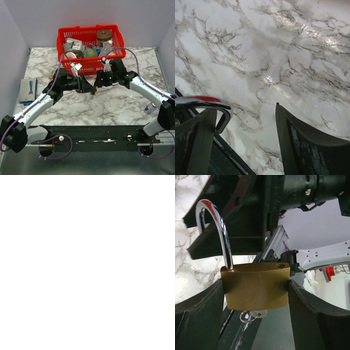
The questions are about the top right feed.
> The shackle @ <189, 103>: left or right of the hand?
Left.
